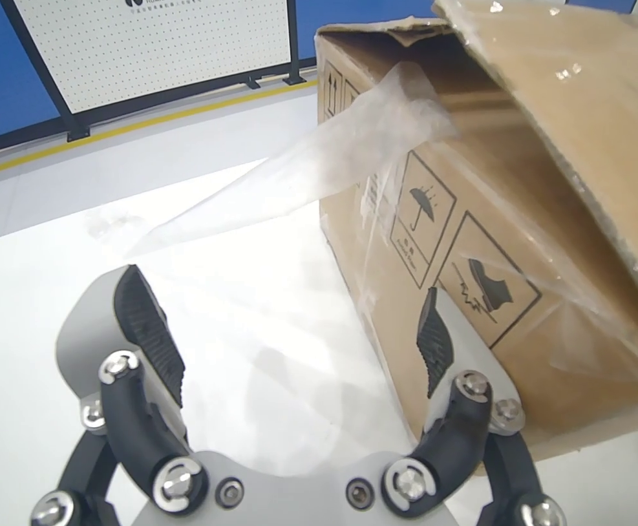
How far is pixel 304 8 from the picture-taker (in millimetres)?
2019

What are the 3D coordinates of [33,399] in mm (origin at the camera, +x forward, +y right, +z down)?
(198, -209, 100)

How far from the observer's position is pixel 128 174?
1530mm

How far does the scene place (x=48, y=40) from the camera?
4.815 ft

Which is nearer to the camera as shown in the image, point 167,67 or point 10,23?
point 10,23

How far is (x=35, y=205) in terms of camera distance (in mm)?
1364

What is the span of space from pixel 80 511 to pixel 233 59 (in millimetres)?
2459

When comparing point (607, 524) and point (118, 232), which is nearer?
point (607, 524)

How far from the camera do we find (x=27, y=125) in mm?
1647

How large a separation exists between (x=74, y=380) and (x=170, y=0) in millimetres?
2298

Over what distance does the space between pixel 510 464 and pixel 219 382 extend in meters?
0.183

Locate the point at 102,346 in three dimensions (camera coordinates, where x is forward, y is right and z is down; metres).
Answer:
(0.080, -0.061, 0.023)

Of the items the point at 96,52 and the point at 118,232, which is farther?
the point at 96,52

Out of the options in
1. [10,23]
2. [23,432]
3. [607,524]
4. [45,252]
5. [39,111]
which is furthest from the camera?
[39,111]

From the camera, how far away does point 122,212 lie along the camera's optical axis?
33.3 centimetres

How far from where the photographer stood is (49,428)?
0.608 feet

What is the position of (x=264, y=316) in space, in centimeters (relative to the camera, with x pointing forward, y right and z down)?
(24.5, -4.3, 4.3)

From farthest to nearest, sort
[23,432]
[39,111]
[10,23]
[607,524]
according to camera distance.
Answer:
1. [39,111]
2. [10,23]
3. [23,432]
4. [607,524]

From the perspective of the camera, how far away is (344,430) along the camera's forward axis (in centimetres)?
19.0

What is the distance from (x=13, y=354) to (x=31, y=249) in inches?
5.13

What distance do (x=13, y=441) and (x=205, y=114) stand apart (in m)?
2.138

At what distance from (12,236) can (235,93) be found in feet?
7.164

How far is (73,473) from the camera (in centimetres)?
6.4
